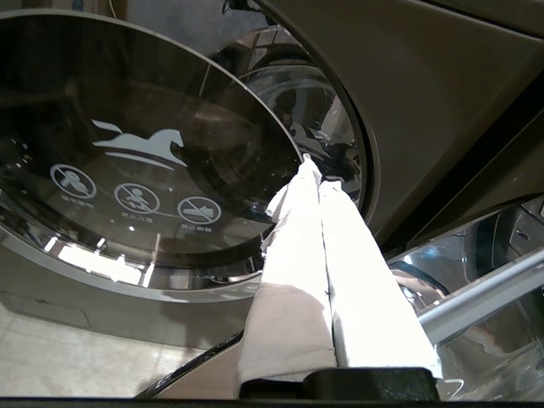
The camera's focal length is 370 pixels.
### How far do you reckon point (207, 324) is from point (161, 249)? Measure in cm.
28.6

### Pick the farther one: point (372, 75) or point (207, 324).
point (207, 324)

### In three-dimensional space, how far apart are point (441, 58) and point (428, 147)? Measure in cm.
10.2

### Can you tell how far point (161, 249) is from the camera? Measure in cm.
55.3

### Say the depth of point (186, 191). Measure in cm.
43.9

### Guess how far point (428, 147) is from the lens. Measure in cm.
36.8

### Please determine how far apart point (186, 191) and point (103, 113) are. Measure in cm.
12.3

